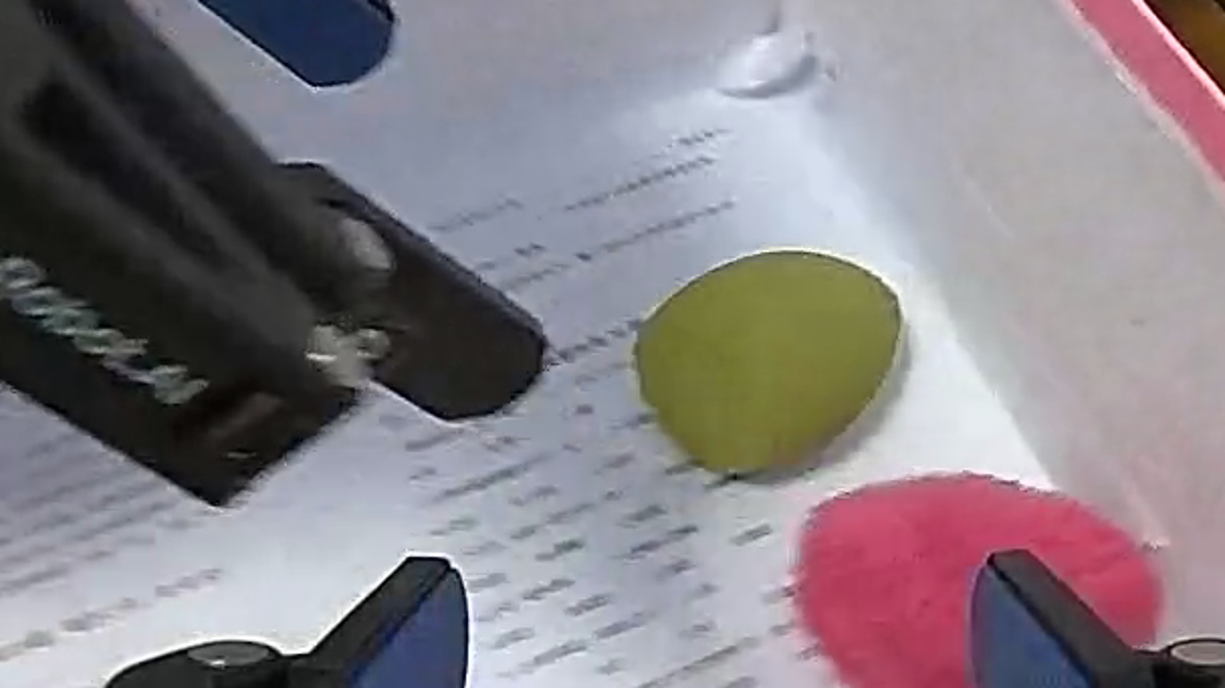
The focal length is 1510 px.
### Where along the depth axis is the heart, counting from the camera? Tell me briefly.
I'd estimate 10.1 inches.

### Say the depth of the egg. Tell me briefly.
About 11.2 inches.

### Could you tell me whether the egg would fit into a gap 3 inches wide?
Yes

